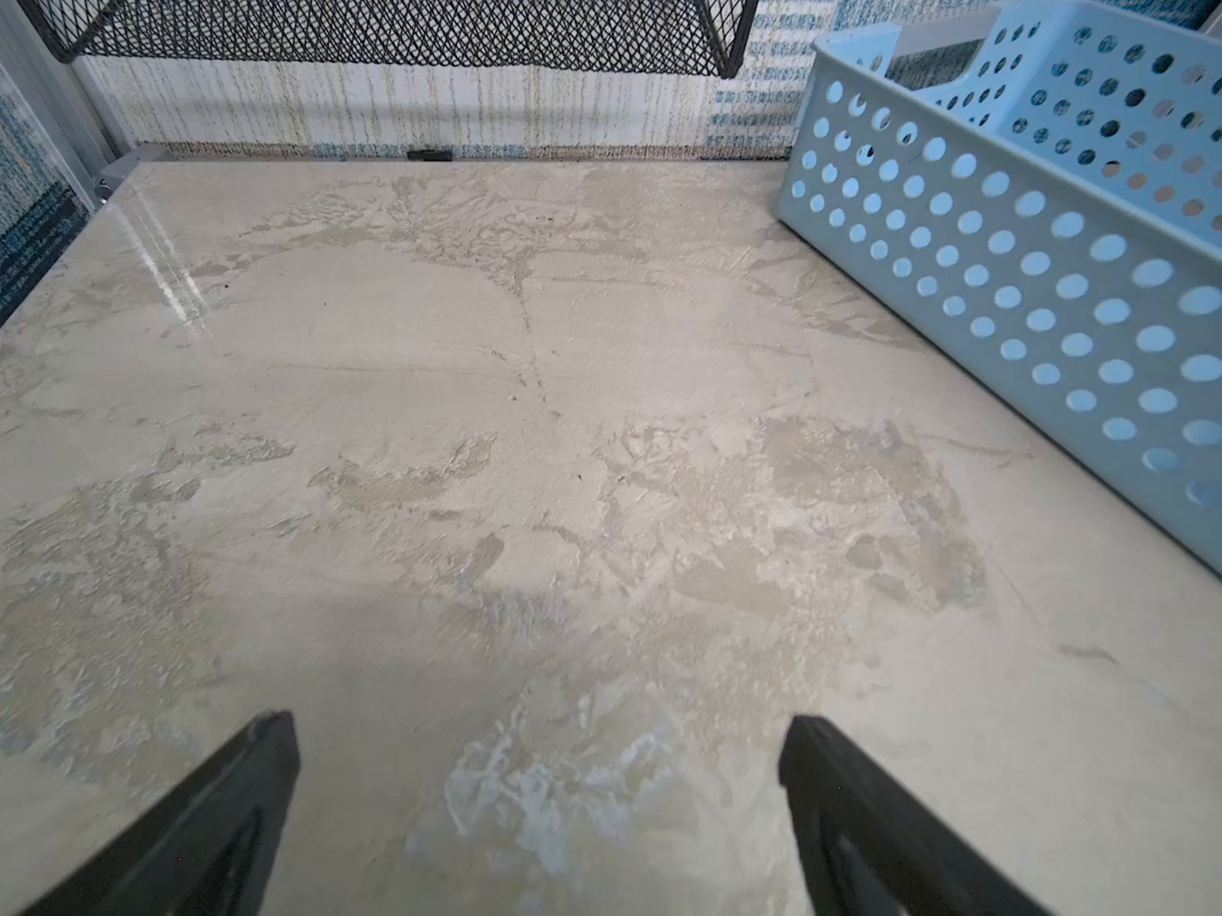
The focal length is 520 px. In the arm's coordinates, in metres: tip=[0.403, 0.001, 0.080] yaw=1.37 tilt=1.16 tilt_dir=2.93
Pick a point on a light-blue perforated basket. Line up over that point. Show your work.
Light-blue perforated basket: pixel (1063, 203)
Going straight down, the gripper lands at: (546, 797)
Error right in the picture ≈ 0.191 m
Error up in the picture ≈ 0.164 m
Picture right, in the arm's axes = (cos(yaw), sin(yaw)) = (cos(1.37), sin(1.37)) = (0.199, 0.980)
Picture up, in the arm's axes = (-sin(yaw), cos(yaw)) = (-0.980, 0.199)
Move = error right * picture right + error up * picture up = 0.191 * (0.199, 0.980) + 0.164 * (-0.980, 0.199) = (-0.123, 0.220) m
Goal = tip + move = (0.403, 0.001) + (-0.123, 0.220) = (0.280, 0.221) m
Distance to move = sqrt((-0.123)^2 + 0.220^2) = 0.252 m
Lined up before moving (within 0.02 m)? 0.252 >= 0.02, so no
